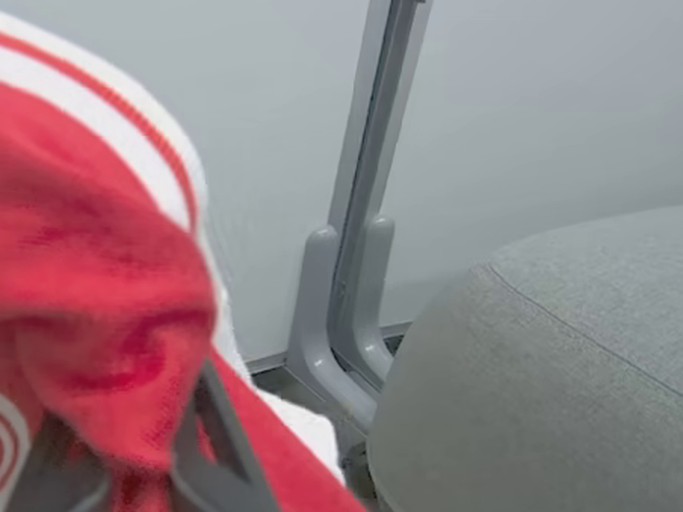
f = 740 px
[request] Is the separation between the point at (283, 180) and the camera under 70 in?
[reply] Yes
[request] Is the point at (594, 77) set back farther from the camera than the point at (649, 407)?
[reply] Yes
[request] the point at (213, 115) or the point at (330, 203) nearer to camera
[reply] point at (213, 115)
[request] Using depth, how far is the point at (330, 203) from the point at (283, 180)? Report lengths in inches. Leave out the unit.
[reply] 3.0
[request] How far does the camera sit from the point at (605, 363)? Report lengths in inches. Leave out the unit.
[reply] 20.1
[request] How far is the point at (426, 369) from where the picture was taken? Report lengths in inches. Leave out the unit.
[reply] 24.2
